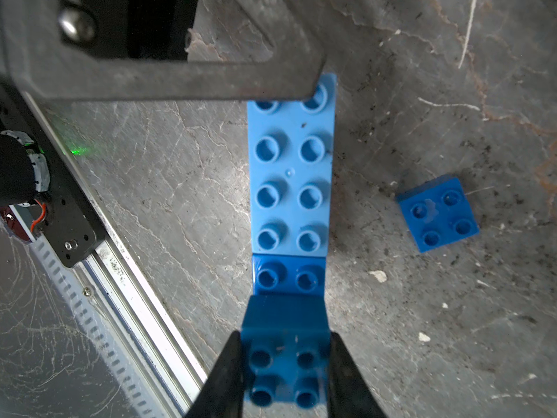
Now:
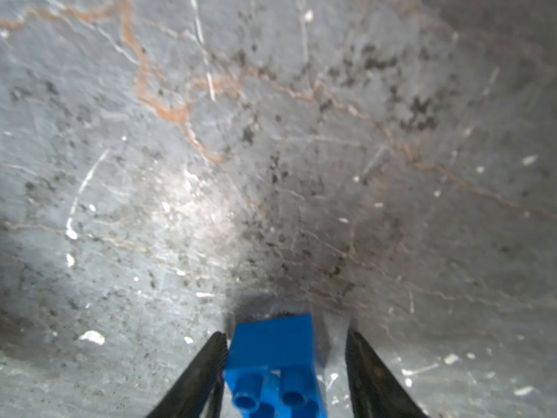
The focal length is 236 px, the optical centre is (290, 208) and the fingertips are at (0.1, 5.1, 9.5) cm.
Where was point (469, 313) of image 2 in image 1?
out of view
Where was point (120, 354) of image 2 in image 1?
[387, 294]
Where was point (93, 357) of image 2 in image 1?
[366, 287]
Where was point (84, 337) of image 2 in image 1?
[373, 273]
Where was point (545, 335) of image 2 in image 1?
out of view
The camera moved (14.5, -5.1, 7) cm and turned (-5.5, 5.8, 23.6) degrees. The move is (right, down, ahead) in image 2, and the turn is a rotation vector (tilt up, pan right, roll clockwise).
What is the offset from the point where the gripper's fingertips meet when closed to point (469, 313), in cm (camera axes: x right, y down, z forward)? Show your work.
Match in image 1: out of view, so can't triangulate
Depth by eye: about 8.8 cm
Right of the camera: about 6.7 cm
Down from the camera: about 3.6 cm
Offset = (right, down, depth) - fingertips = (6.7, 3.6, 8.8) - (0.1, 5.1, 9.5) = (6.6, -1.5, -0.7) cm
Between the fingers? no
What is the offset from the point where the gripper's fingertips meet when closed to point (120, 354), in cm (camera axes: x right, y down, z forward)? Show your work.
Match in image 1: (387, 294)
Lens distortion: small
With the camera's turn undone = (387, 294) rotated by (5.5, -5.8, -23.6) degrees = (379, 229)
Shift in x = 379 - 120 = 259 px
Pixels from centre = 379 - 290 = 89 px
Depth = (focal length * move right - pixels from centre * move ahead) / shift = (236 * 14.5 - 89 * 7) / 259 = (3422 - 623) / 259 = 2799 / 259 = 10.8 cm
Right of the camera: about -7.8 cm
Down from the camera: about 6.3 cm
Offset = (right, down, depth) - fingertips = (-7.8, 6.3, 10.8) - (0.1, 5.1, 9.5) = (-7.9, 1.2, 1.3) cm
Between the fingers? no
